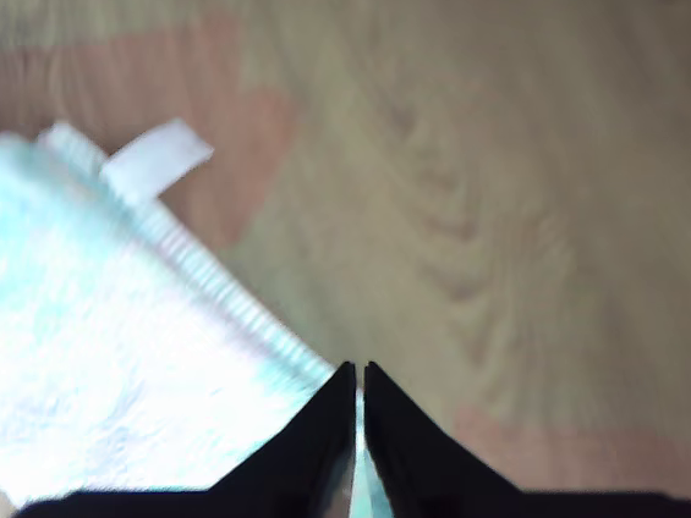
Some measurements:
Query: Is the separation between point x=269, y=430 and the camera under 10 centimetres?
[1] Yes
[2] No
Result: [2]
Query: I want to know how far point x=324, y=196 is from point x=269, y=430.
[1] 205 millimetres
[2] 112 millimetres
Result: [2]
